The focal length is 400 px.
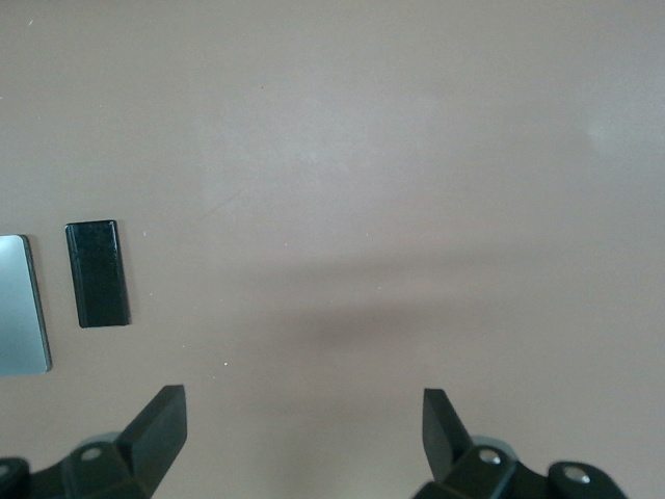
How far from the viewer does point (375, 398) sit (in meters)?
0.612

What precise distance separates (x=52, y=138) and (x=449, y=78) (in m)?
0.566

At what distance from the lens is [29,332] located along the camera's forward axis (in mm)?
595

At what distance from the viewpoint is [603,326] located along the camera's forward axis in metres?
0.593

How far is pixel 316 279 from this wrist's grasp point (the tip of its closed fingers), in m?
0.426

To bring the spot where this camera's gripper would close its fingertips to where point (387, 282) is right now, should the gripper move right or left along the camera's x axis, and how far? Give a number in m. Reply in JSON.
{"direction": "right", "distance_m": 0.087}

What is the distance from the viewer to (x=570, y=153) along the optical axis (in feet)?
1.842

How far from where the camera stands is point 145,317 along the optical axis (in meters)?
0.600

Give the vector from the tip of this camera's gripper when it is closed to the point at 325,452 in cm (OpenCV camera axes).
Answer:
(-0.4, 25.5, 46.1)

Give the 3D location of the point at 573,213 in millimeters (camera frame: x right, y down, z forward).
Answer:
(341, -54, 572)

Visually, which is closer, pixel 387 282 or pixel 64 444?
pixel 387 282

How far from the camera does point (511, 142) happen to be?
0.561m

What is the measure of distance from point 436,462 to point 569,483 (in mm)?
43

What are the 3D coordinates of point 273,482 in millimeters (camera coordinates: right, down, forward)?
(-97, 367, 633)

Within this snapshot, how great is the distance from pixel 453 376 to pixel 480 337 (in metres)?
0.073

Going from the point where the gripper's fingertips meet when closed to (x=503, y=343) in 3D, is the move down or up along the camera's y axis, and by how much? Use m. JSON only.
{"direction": "down", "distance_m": 0.078}

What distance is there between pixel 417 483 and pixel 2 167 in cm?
78.2

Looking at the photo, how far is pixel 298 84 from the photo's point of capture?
554 mm

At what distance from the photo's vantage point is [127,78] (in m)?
0.556

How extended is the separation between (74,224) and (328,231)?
14.57 inches

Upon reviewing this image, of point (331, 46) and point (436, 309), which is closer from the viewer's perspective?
point (331, 46)

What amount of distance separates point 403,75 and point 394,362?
412 millimetres

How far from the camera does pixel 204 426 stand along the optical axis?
2.040 feet

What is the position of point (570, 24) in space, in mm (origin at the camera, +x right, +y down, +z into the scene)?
(319, -307, 539)

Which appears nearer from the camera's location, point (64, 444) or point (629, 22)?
point (629, 22)
